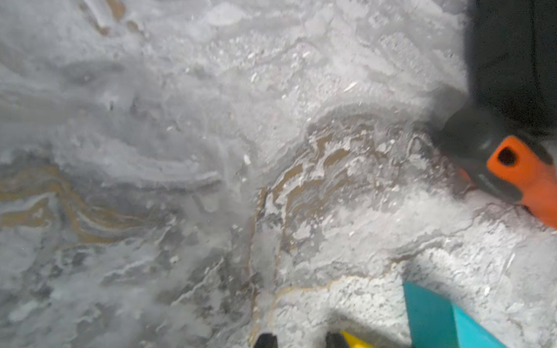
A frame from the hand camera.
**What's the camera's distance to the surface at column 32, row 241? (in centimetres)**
9.8 centimetres

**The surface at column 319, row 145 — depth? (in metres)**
0.129 metres

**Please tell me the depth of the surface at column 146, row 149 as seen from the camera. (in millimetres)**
110 millimetres

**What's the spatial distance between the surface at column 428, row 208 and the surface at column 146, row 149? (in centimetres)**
13.2 centimetres

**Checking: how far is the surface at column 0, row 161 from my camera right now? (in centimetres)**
9.9 centimetres

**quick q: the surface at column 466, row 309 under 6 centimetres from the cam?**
no

